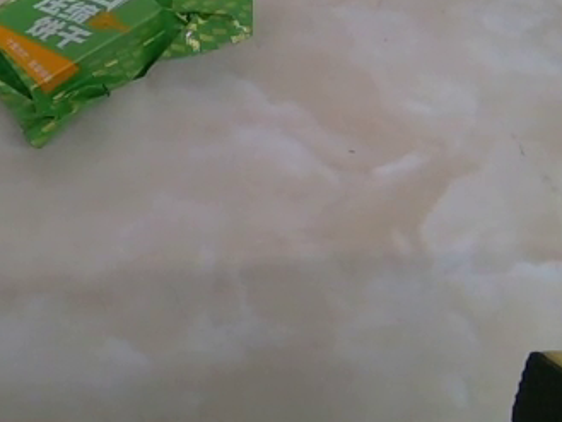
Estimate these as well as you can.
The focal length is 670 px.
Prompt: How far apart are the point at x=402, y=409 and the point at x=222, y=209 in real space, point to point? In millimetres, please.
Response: 59 millimetres.

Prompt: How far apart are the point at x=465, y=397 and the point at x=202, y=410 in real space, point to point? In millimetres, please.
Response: 55 millimetres.

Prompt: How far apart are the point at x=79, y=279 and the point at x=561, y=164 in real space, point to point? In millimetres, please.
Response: 125 millimetres.

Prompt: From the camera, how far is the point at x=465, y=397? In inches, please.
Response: 5.9 inches.

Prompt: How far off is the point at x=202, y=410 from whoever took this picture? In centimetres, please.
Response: 14.1 centimetres.

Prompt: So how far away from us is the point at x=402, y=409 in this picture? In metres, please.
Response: 0.148 metres.

